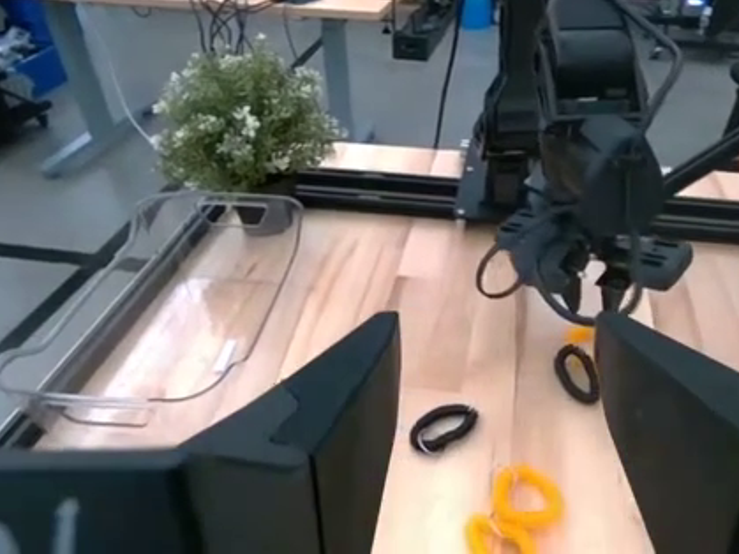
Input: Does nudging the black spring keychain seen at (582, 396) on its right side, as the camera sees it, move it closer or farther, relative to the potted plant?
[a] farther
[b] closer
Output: [b]
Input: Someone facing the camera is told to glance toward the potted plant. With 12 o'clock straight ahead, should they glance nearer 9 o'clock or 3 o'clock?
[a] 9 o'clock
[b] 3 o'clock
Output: [b]
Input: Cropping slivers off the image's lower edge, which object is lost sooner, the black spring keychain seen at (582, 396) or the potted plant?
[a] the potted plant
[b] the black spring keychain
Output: [b]
